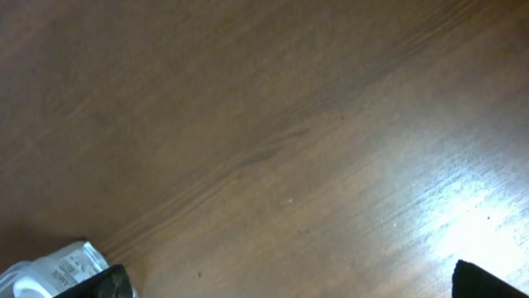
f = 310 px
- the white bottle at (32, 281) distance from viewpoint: 301 millimetres
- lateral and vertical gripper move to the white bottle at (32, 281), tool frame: Left by 243 millimetres, down by 154 millimetres
